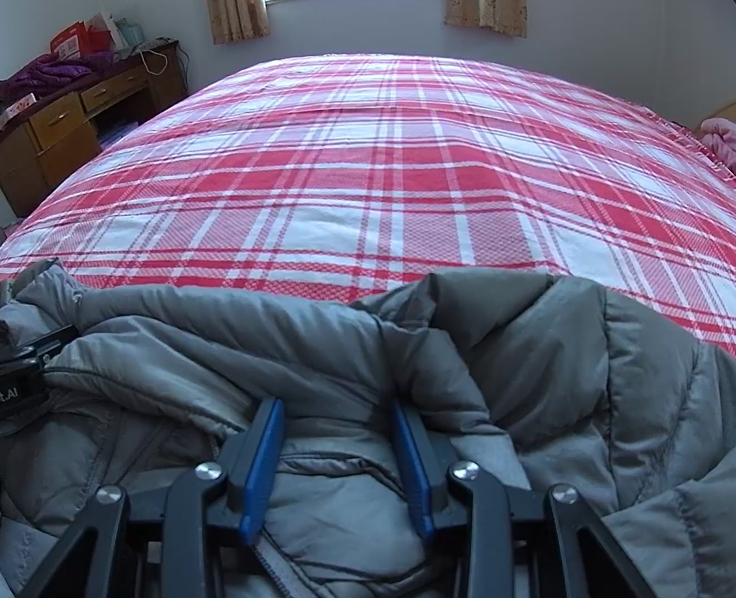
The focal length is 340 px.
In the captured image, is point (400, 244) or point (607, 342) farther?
point (400, 244)

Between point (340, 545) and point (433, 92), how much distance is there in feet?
1.68

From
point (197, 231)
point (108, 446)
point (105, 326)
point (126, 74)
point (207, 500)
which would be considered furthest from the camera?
point (126, 74)

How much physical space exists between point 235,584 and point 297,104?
0.49 m

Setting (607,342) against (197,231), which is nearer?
(607,342)

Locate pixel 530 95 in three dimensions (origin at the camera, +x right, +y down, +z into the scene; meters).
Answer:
(0.295, -0.360, 0.479)

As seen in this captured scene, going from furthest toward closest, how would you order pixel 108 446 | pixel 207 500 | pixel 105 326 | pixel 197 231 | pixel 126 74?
pixel 126 74 > pixel 197 231 > pixel 105 326 > pixel 108 446 > pixel 207 500

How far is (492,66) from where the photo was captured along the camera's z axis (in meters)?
0.74

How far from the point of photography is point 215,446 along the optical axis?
0.10 meters

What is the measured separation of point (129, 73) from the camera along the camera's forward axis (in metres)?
1.11

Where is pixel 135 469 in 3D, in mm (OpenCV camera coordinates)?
(-86, 63, 95)

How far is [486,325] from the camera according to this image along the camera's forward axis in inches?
4.64

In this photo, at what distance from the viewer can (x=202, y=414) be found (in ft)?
0.33

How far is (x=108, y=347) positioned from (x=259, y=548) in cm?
9.7

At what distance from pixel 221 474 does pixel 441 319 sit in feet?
0.28

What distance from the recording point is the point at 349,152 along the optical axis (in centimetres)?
26.9

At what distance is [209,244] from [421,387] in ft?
0.50

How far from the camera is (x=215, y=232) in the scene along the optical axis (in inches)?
7.89

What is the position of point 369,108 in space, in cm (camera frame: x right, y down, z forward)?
(0.7, -22.6, 36.2)

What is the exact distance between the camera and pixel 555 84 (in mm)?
649

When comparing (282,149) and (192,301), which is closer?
(192,301)

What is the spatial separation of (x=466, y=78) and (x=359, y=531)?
2.255ft

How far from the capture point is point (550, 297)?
0.12 metres
